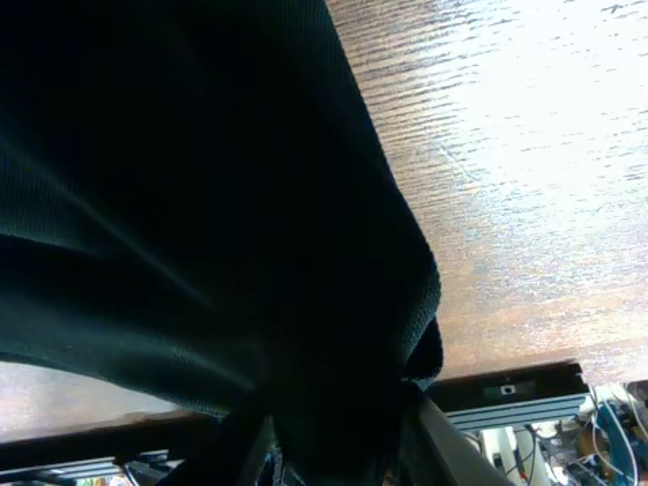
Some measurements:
[request] in gripper frame, up/down to the long black fabric garment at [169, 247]?
[reply] Up: 0.5 in
[request] what is distance of the long black fabric garment to the camera
[reply] 5.4 in
[request] The long black fabric garment on the left side of the tool? True or false?
[reply] True
